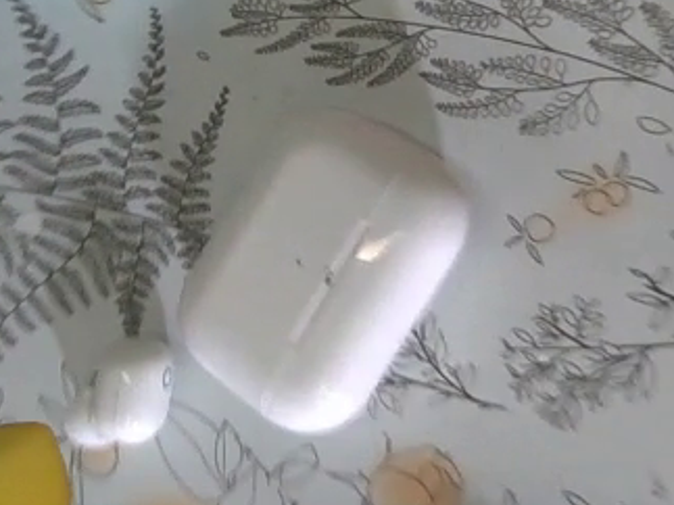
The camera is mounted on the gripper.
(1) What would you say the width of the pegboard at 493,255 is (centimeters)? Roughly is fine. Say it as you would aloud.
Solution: Pegboard not found
